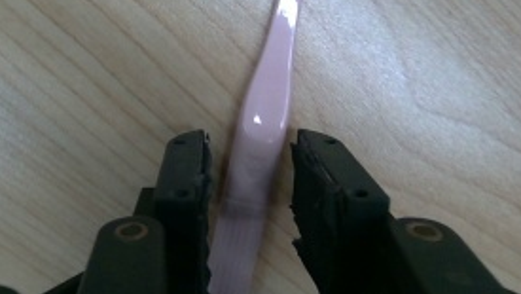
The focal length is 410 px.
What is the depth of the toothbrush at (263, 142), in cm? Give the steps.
Actual size ≈ 1.2 cm
Endpoints: (236, 136), (280, 146)
Size in pixels = √((280 - 236)² + (146 - 136)²) = 45 px
Depth = focal length · actual size / size in pixels = 410 · 1.2 / 45 = 10.9 cm
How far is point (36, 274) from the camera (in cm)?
12.3
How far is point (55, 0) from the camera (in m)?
0.108
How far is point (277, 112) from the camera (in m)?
0.110
